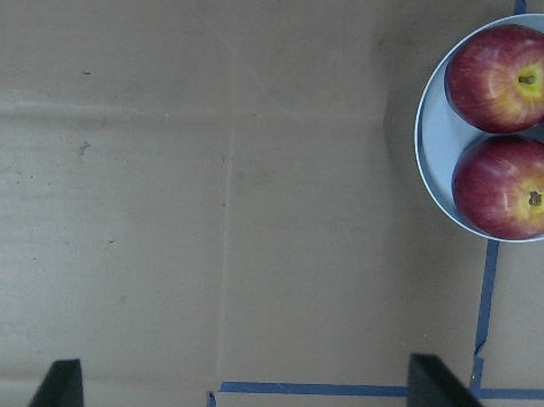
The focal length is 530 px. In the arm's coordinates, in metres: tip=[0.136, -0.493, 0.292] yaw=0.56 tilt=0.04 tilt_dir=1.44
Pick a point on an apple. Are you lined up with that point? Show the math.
Apple: at (507, 73)
Going straight down, the gripper lands at: (211, 222)
Error right in the picture ~ 0.205 m
Error up in the picture ~ 0.110 m
Picture right, in the arm's axes = (cos(yaw), sin(yaw)) = (cos(0.56), sin(0.56)) = (0.847, 0.531)
Picture up, in the arm's axes = (-sin(yaw), cos(yaw)) = (-0.531, 0.847)
Move = error right * picture right + error up * picture up = 0.205 * (0.847, 0.531) + 0.110 * (-0.531, 0.847) = (0.115, 0.202) m
New position = tip + move = (0.136, -0.493) + (0.115, 0.202) = (0.251, -0.291) m
Distance to move = sqrt(0.115**2 + 0.202**2) = 0.232 m
Lined up (within 0.02 m)? 0.232 >= 0.02, so no
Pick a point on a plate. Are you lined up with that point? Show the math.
Plate: at (444, 133)
Going straight down, the gripper lands at: (211, 222)
Error right in the picture ~ 0.191 m
Error up in the picture ~ 0.069 m
Picture right, in the arm's axes = (cos(yaw), sin(yaw)) = (cos(0.56), sin(0.56)) = (0.847, 0.531)
Picture up, in the arm's axes = (-sin(yaw), cos(yaw)) = (-0.531, 0.847)
Move = error right * picture right + error up * picture up = 0.191 * (0.847, 0.531) + 0.069 * (-0.531, 0.847) = (0.125, 0.160) m
New position = tip + move = (0.136, -0.493) + (0.125, 0.160) = (0.261, -0.333) m
Distance to move = sqrt(0.125**2 + 0.160**2) = 0.203 m
Lined up (within 0.02 m)? 0.203 >= 0.02, so no
